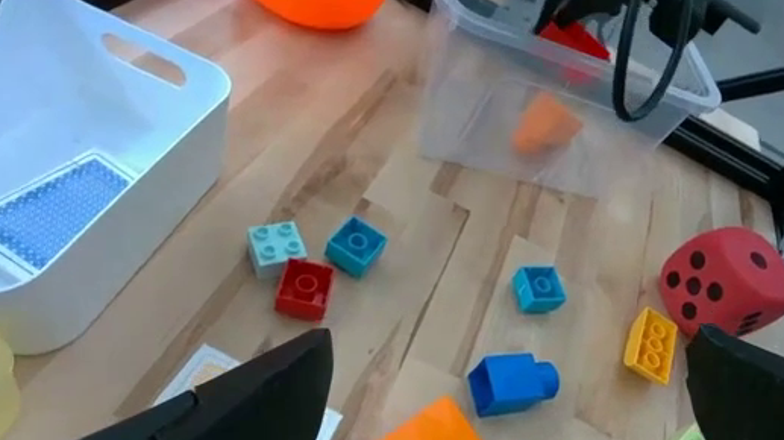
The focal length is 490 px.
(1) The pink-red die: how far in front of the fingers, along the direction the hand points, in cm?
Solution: Along the gripper's pointing direction, the pink-red die lies ahead of the fingertips by 27.8 centimetres.
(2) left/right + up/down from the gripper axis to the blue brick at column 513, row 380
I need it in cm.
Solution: The lateral and vertical move bringing the gripper in line with the blue brick at column 513, row 380 is 2.3 centimetres right and 12.9 centimetres down.
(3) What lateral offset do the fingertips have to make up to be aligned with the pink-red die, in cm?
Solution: For the fingers to line up with the pink-red die, the hand should shift 21.0 centimetres right.
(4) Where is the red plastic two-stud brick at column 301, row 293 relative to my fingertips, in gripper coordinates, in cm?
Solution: The hand-frame displacement from the fingertips to the red plastic two-stud brick at column 301, row 293 is 11.5 centimetres left, 7.2 centimetres down and 19.4 centimetres forward.
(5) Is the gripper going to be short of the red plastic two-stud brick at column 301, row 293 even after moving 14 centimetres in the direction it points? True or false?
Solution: true
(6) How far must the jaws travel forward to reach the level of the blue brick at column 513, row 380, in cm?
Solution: The forward distance from the fingertips along the gripper's axis to the blue brick at column 513, row 380 is 18.3 centimetres.
